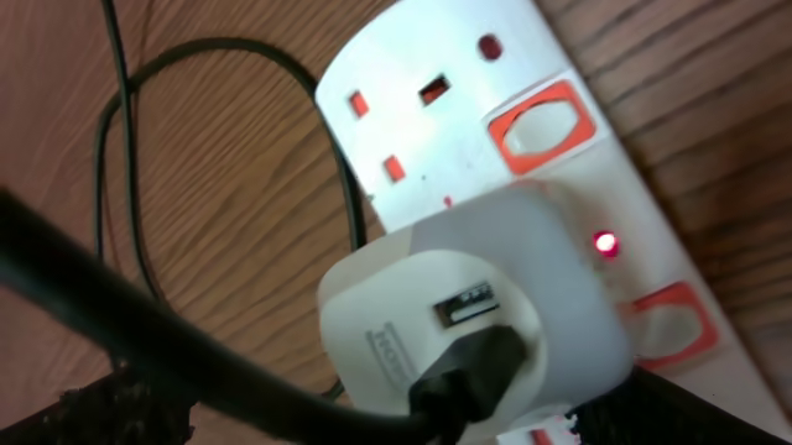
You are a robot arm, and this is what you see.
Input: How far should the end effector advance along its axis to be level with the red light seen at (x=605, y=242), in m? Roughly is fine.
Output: About 0.01 metres along the axis.
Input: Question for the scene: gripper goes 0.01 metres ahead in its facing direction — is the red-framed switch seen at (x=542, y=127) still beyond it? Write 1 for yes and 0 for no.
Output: 1
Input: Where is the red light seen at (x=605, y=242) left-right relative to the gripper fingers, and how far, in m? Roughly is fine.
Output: Approximately 0.05 metres right.
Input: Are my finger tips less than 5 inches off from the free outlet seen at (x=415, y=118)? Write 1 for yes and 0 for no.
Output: 1
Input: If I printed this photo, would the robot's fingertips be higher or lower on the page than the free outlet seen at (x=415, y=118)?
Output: In the photo, the robot's fingertips appear lower than the free outlet seen at (x=415, y=118).
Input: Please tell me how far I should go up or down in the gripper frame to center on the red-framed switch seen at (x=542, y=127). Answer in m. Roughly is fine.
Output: It's 0.05 metres up in the gripper's frame.
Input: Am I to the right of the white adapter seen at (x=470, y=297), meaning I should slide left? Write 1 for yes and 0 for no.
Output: 0
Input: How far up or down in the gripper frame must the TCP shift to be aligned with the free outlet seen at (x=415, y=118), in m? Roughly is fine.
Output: The gripper should go 0.05 metres up.
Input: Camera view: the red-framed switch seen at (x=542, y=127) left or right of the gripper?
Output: My answer: right.
